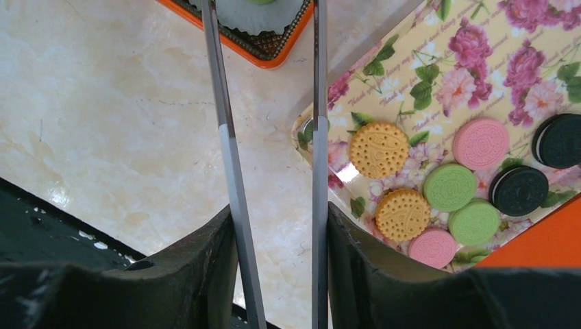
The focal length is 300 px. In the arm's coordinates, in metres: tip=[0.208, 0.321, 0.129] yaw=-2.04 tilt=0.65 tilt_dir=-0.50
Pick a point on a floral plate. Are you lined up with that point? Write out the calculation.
Floral plate: pixel (411, 76)
Going straight down, the gripper lands at: (282, 161)
Error right in the image: about 0.104 m
Error up in the image: about 0.072 m
Image right, in the arm's axes = (cos(yaw), sin(yaw)) = (cos(-2.04), sin(-2.04)) = (-0.452, -0.892)
Image up, in the arm's axes = (-sin(yaw), cos(yaw)) = (0.892, -0.452)
Move = error right * image right + error up * image up = 0.104 * (-0.452, -0.892) + 0.072 * (0.892, -0.452) = (0.017, -0.125) m
Goal = tip + move = (0.208, 0.321) + (0.017, -0.125) = (0.225, 0.196) m
Length of the move = sqrt(0.017^2 + (-0.125)^2) = 0.126 m
Lined up (within 0.02 m)? 0.126 >= 0.02, so no
